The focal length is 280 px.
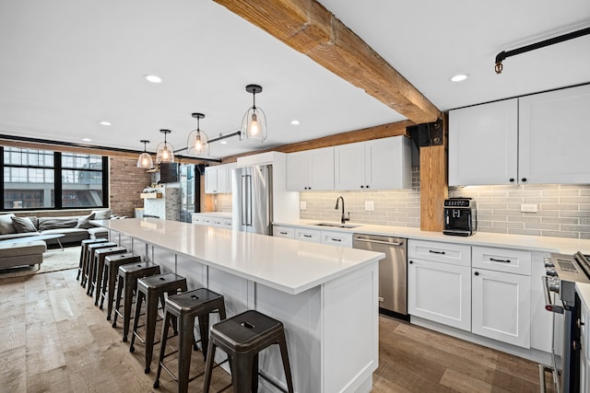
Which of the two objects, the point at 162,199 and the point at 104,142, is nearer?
the point at 104,142

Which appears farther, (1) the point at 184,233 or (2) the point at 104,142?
(2) the point at 104,142

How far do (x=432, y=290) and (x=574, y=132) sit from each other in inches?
70.3

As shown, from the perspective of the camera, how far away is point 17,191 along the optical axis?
6992mm

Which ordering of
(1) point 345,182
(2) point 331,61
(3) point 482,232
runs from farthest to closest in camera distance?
(1) point 345,182
(3) point 482,232
(2) point 331,61

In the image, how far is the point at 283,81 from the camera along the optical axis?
2.23 metres

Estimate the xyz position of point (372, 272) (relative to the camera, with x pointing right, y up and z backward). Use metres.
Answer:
(0.54, -0.53, -1.92)

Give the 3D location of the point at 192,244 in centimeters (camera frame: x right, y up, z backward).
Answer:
(-86, -40, -232)

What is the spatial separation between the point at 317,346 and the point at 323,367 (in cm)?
12

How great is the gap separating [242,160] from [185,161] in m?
2.23

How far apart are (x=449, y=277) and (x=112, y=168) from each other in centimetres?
901

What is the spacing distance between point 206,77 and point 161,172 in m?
6.85

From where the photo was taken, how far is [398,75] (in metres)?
2.05

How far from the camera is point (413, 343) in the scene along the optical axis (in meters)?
2.49

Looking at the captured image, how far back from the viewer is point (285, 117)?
3229 mm

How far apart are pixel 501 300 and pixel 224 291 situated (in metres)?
2.30

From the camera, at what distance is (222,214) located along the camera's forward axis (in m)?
6.07

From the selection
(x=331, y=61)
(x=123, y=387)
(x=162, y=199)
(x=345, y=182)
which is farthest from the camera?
(x=162, y=199)

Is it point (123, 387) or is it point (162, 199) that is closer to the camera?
point (123, 387)

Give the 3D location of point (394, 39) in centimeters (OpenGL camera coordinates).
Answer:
(58, 92, -162)

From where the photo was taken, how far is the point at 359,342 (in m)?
1.79

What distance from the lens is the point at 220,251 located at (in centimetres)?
203

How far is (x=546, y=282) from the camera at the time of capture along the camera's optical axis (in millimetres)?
1541
